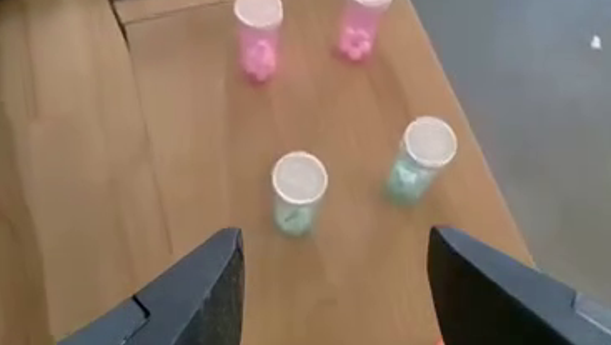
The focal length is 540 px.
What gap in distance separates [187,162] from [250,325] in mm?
102

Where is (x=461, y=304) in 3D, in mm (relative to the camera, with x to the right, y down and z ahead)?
(26, 22, 90)

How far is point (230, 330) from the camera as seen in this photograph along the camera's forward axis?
0.294 ft

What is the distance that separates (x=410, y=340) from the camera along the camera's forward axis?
295mm

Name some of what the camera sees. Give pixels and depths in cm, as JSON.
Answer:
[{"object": "shelf", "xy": [332, 255], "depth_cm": 30.8}]

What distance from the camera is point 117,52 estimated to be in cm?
51.7

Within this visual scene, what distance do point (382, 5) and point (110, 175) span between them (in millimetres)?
287

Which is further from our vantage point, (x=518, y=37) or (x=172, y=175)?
(x=518, y=37)

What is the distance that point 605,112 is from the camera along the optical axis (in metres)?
1.512

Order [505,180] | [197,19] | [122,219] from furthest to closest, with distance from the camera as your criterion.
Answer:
1. [505,180]
2. [122,219]
3. [197,19]

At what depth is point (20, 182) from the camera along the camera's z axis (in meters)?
0.460

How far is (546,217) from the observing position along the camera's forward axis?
4.517ft

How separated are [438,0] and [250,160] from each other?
1466mm

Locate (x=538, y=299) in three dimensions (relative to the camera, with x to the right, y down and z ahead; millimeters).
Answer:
(31, 17, 74)

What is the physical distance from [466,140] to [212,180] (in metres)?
0.161

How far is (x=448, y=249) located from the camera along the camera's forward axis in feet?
0.311

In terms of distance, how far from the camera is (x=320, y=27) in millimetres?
366

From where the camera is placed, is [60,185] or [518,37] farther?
[518,37]
